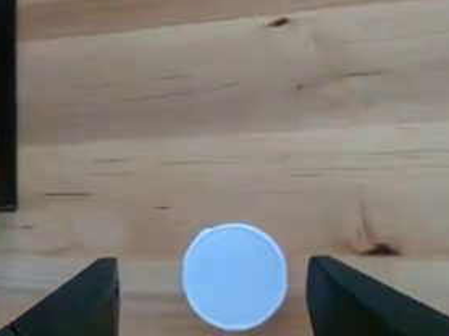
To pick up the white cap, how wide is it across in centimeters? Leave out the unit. 2.6
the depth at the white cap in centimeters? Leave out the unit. 13.2
